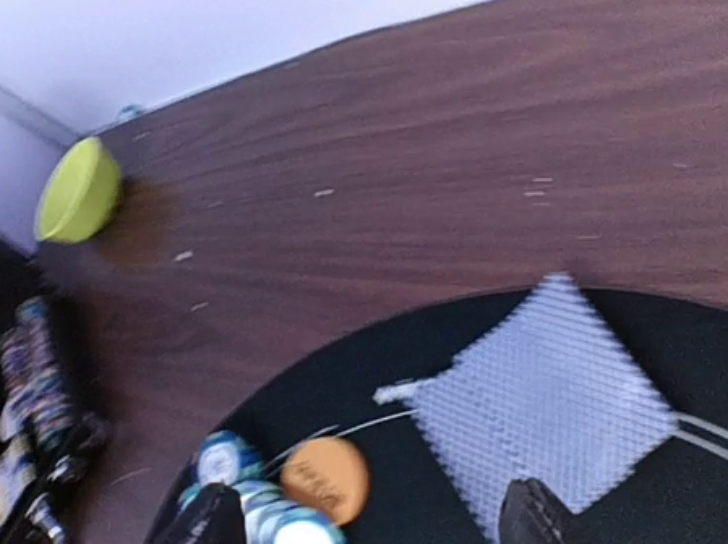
Q: I need the approach-axis distance from the fingertips to the card @ (547, 399). I need it in cm. Tell me briefly.
A: Still 9.6 cm.
Q: Can you confirm the card @ (547, 399) lies to the right of the end effector?
A: Yes
